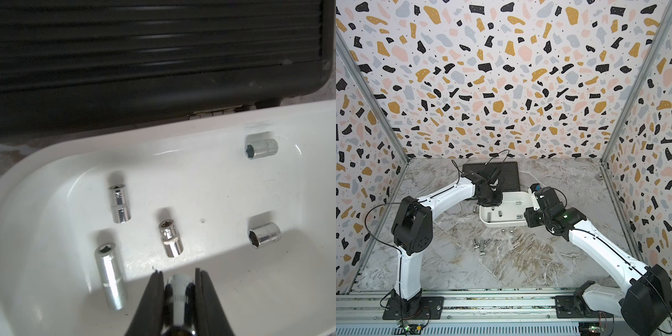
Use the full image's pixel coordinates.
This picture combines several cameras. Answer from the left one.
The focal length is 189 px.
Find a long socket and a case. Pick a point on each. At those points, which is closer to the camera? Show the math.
Long socket: at (109, 278), depth: about 14.5 cm
Case: at (117, 58), depth: about 8.0 cm
Comparison: 8.0 < 14.5
Answer: case
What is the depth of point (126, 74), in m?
0.08
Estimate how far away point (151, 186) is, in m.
0.15
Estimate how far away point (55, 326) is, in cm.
11.8
